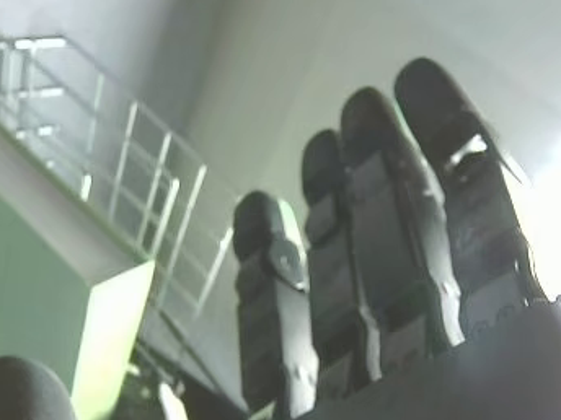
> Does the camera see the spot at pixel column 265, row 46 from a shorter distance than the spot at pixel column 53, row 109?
no
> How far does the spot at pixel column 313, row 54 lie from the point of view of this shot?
about 0.426 m
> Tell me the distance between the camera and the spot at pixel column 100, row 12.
about 0.347 m
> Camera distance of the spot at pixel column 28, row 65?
about 0.329 m
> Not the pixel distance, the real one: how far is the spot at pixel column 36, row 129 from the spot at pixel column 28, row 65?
about 0.043 m
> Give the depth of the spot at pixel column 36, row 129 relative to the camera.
about 0.358 m
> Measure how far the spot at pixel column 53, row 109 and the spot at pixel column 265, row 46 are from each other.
about 0.166 m
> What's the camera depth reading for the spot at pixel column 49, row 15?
about 0.322 m
